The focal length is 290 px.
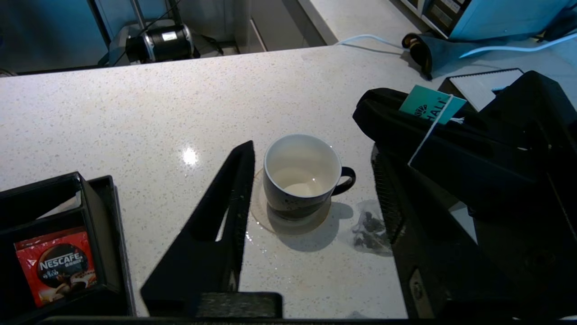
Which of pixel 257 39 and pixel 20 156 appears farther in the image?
pixel 257 39

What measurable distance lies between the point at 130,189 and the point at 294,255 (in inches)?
9.52

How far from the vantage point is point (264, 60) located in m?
0.592

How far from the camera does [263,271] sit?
14.48 inches

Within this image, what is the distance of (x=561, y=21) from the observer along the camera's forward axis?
2.314 ft

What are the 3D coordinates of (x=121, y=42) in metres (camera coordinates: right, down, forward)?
(-0.823, -0.622, 1.427)

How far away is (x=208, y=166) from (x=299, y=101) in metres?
0.212

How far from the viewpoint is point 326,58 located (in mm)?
626

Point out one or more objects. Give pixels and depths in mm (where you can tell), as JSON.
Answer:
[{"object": "cup", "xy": [301, 178], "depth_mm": 367}, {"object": "red Nescafe sachet", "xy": [56, 266], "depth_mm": 291}, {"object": "tea bag", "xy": [369, 225], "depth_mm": 424}, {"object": "teal tag", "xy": [430, 105]}]

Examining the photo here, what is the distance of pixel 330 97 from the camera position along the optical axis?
55.9cm

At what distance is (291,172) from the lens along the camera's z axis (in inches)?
14.37

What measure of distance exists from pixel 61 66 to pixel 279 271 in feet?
5.880

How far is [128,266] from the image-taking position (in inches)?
13.69

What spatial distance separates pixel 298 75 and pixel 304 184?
29.6 cm

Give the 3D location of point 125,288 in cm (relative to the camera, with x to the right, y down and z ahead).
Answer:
(-18.0, 13.2, 32.1)

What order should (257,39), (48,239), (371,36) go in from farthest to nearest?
(257,39)
(371,36)
(48,239)

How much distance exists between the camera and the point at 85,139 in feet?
1.426

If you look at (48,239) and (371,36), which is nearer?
(48,239)
